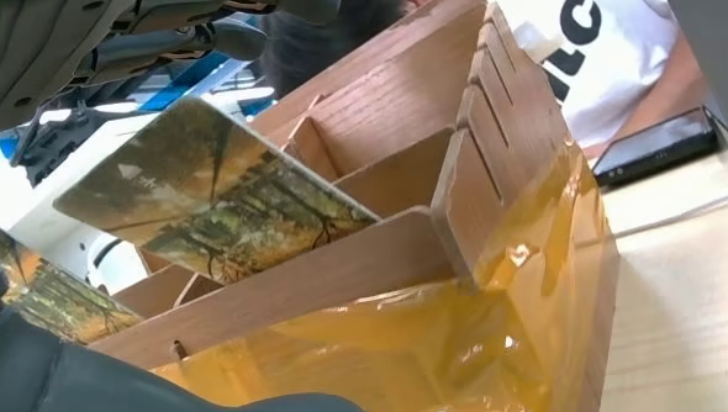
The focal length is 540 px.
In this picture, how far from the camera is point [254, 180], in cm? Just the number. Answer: 9.7
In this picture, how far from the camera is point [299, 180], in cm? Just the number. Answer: 9.7
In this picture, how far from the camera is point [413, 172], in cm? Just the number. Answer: 12.5
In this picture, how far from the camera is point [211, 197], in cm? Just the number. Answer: 10.1
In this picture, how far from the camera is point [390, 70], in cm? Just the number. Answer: 20.8
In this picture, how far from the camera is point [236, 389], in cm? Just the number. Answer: 12.9
